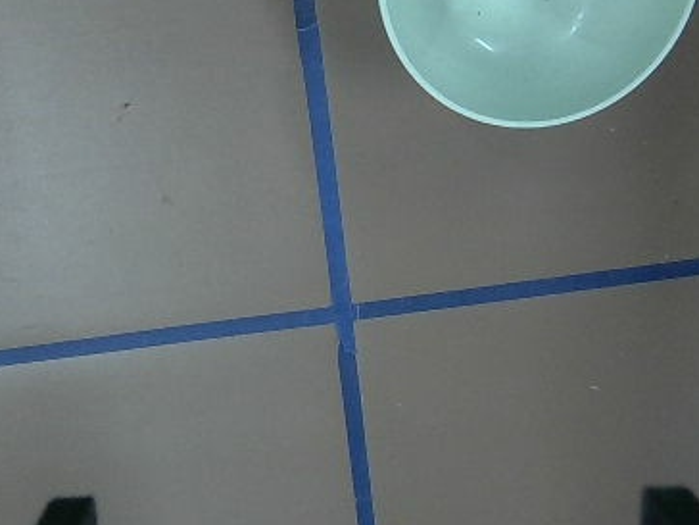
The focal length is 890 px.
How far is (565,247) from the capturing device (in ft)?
1.578

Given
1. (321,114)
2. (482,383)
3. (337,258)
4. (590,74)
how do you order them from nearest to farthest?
(590,74), (321,114), (337,258), (482,383)

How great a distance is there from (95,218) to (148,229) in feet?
0.092

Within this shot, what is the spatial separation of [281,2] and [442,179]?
123 mm

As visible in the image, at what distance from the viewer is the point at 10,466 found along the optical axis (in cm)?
51.3

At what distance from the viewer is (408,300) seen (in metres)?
0.487

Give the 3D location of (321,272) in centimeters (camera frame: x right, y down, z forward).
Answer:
(-1.5, 0.5, 47.6)

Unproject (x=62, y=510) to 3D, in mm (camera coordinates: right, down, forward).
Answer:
(-45, 39, 140)

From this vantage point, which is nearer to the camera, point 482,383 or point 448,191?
point 448,191

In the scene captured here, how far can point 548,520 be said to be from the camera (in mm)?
558

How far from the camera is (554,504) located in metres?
0.553

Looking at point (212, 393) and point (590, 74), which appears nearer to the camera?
point (590, 74)

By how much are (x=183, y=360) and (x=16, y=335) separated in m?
0.091

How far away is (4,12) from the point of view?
40.6cm

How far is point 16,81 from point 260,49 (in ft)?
0.395

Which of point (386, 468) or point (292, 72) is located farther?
point (386, 468)

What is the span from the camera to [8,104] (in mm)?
425

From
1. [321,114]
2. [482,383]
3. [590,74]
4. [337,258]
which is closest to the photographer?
[590,74]

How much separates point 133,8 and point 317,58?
3.61 inches

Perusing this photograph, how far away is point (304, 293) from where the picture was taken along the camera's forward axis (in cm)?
48.1

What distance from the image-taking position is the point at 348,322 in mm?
490

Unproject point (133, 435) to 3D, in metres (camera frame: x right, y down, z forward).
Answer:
(-0.123, 0.098, 0.510)

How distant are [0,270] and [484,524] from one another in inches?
12.58
